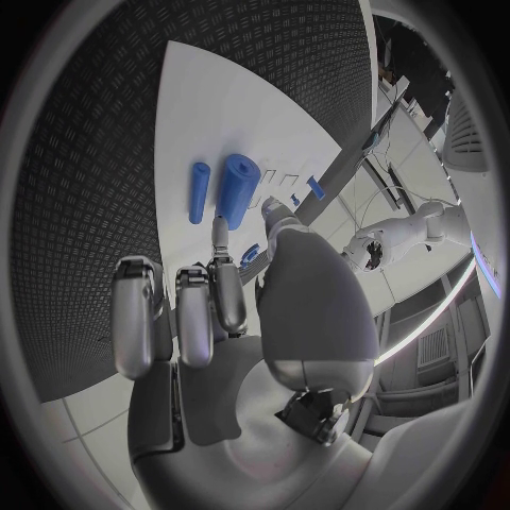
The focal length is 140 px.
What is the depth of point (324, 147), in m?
0.219
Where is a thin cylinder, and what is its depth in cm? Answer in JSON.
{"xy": [199, 190], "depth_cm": 10.6}
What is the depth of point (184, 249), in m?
0.178
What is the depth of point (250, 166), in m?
0.117
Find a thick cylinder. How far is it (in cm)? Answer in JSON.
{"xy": [237, 188], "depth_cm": 11.6}
